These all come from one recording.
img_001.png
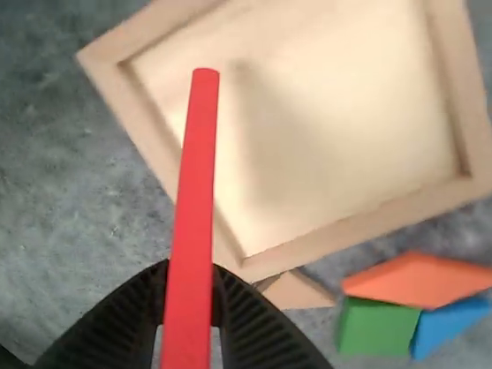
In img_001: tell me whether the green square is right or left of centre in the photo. Right.
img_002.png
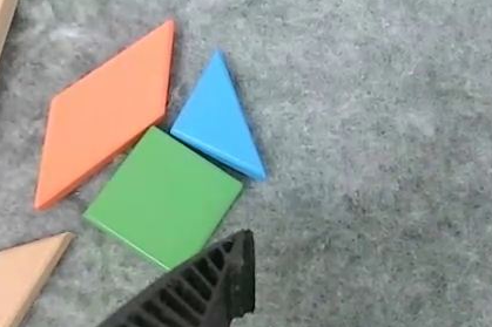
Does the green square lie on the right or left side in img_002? Left.
